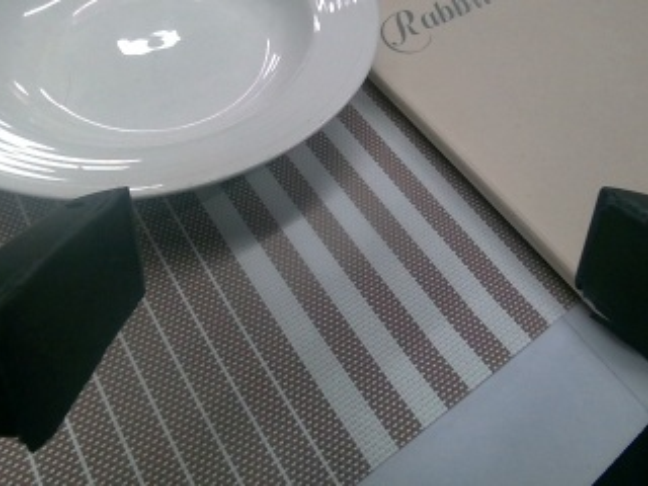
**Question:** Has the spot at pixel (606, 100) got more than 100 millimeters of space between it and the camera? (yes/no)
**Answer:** yes

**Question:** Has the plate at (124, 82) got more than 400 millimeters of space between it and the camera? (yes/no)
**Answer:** no

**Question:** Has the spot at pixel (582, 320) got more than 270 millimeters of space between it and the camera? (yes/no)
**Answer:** no

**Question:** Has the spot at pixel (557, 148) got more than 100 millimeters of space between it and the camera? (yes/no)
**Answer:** yes

